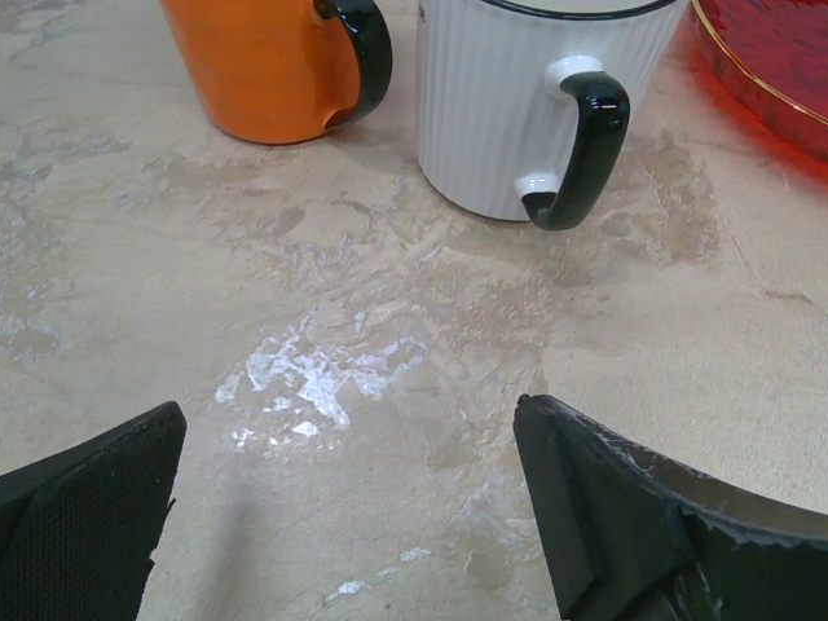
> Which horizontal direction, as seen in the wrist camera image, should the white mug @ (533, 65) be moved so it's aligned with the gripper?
Left.
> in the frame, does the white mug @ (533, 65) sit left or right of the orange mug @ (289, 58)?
Right.
